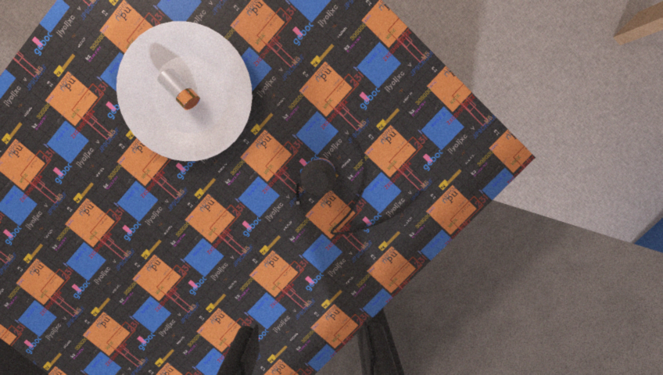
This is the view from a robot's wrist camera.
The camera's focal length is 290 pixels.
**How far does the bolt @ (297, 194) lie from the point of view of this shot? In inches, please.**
20.7

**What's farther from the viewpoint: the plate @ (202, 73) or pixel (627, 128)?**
pixel (627, 128)

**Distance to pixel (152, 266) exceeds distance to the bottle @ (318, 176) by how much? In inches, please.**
7.1

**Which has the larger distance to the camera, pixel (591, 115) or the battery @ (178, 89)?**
pixel (591, 115)

